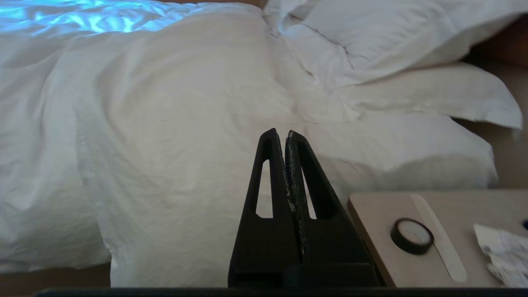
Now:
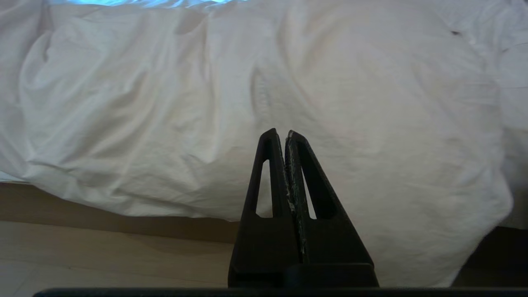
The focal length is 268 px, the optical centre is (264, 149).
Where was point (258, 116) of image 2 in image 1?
[79, 157]
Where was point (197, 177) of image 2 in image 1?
[13, 227]
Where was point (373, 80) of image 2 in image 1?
[193, 120]
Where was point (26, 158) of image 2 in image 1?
out of view
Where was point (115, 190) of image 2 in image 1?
out of view
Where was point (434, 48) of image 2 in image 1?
[254, 91]
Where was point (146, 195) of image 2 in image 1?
out of view
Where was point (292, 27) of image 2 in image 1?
[122, 69]
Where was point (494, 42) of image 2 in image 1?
[328, 83]
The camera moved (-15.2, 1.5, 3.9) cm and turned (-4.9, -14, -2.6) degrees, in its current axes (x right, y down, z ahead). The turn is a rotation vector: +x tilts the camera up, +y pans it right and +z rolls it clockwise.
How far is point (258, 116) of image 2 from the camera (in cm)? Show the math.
Match in image 1: (79, 157)
Lens distortion: small
Corrected for the turn = (79, 157) rotated by (4.9, 14, 2.6) degrees = (163, 128)
Disparity in x = 163 − 258 = -95 px
Pixels from centre = 163 − 264 = -101 px
Depth = (focal length × move right − pixels from centre × move ahead) / disparity = (268 × (-15.2) − (-101) × 3.9) / (-95) = (-4073.6 − (-393.9)) / (-95) = -3679.7 / (-95) = 38.7 cm
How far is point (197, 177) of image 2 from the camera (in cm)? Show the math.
Match in image 1: (13, 227)
Lens distortion: small
Corrected for the turn = (13, 227) rotated by (4.9, 14, 2.6) degrees = (116, 184)
Disparity in x = 116 − 197 = -81 px
Pixels from centre = 116 − 264 = -148 px
Depth = (focal length × move right − pixels from centre × move ahead) / disparity = (268 × (-15.2) − (-148) × 3.9) / (-81) = (-4073.6 − (-577.2)) / (-81) = -3496.4 / (-81) = 43.2 cm
